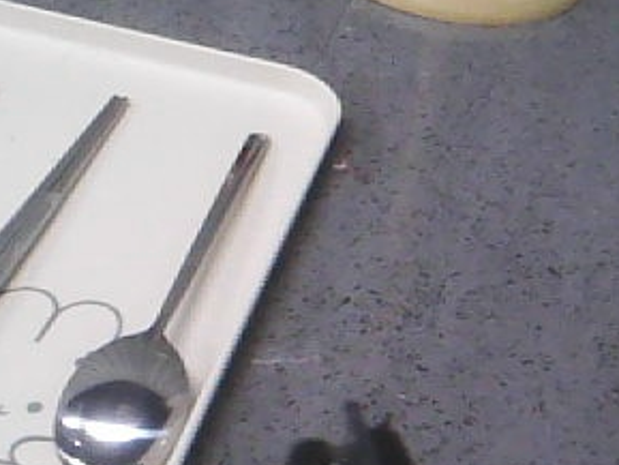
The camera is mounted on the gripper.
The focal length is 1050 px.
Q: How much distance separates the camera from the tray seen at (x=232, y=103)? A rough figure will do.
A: 46 centimetres.
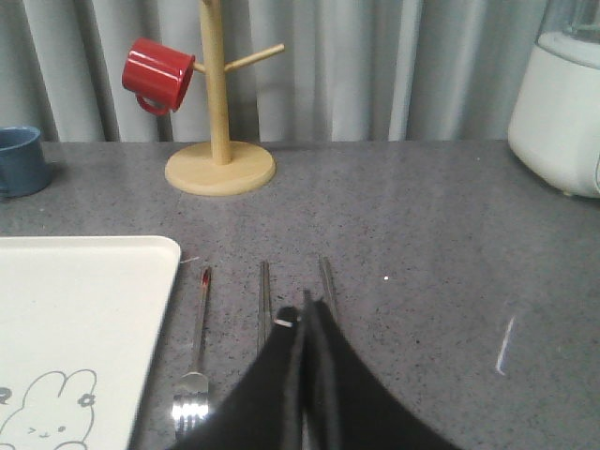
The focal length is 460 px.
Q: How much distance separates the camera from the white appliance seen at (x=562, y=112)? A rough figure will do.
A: 54 centimetres.
